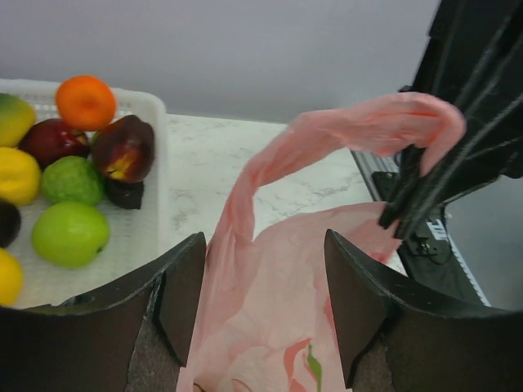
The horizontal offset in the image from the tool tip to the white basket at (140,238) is 178 millimetres left.
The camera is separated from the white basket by 458 millimetres.
